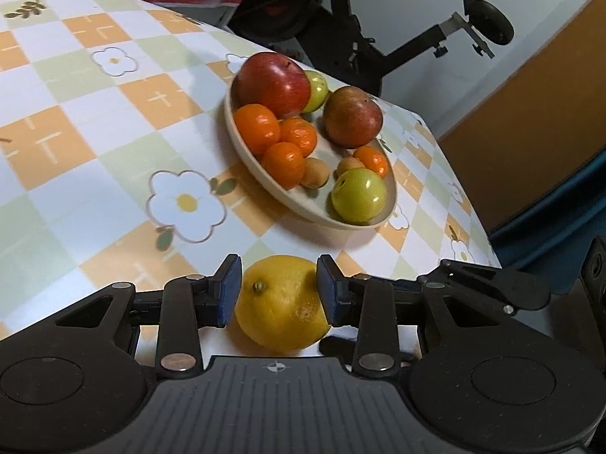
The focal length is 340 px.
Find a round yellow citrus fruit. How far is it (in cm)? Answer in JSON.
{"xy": [280, 312], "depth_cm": 14.4}
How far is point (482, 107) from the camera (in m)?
0.746
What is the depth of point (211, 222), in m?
0.222
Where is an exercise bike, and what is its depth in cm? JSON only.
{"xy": [282, 8], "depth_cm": 120.3}
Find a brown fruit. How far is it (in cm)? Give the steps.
Pixel: (352, 118)
Endpoints: (330, 95), (370, 141)
Size in the image = sqrt((370 - 330)^2 + (141 - 95)^2) = 61 px
Actual size: about 6.2 cm
Distance from the camera = focal length * actual size / size in the image = 340 * 6.2 / 61 = 34.6 cm
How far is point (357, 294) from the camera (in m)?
0.106
